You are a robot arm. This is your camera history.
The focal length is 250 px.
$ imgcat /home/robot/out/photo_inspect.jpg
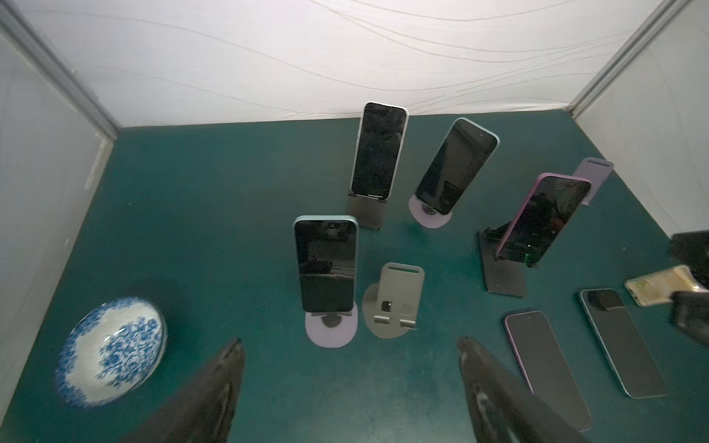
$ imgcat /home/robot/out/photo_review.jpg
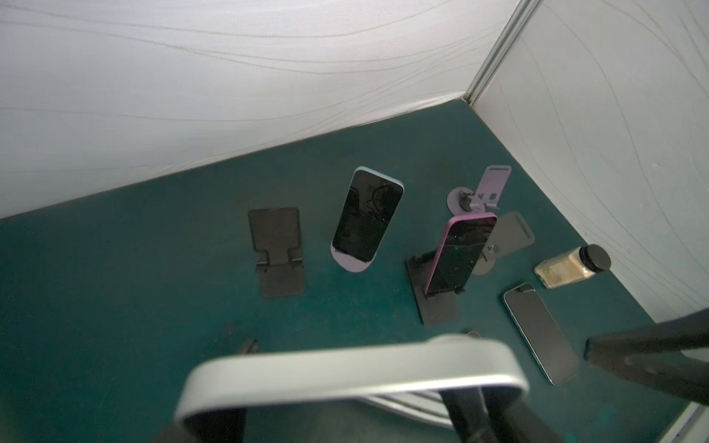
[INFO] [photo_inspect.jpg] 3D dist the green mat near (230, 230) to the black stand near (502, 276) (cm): 50.0
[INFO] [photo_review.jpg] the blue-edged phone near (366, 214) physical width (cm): 7.0
